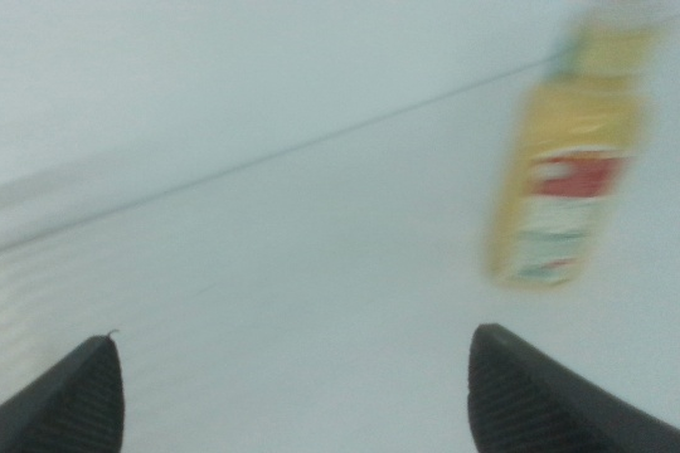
**Question:** How far ahead, along the approach direction, is the bottle from the gripper fingers?
[A] 0.918 meters [B] 0.422 meters [C] 0.194 meters [D] 0.089 meters
**Answer:** [C] 0.194 meters

**Question:** How far do I shift left or right to line up with the bottle?
[A] right by 0.154 meters [B] left by 0.154 meters
**Answer:** [A] right by 0.154 meters

**Question:** Up-down offset from the TCP line to the bottle, per the wrist camera? Measure in metres.
**Answer:** up by 0.009 meters

